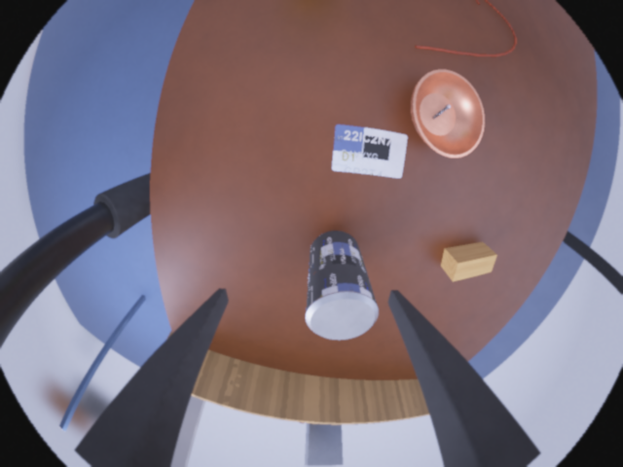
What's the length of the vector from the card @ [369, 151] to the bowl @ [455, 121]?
12.5cm.
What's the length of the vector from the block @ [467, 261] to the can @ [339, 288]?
21.1cm.
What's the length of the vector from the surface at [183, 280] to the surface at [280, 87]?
34.0cm.
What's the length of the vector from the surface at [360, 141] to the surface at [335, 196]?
7.2cm.
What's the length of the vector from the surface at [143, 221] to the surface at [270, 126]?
148.0cm.
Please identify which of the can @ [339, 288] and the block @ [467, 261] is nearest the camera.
The can.
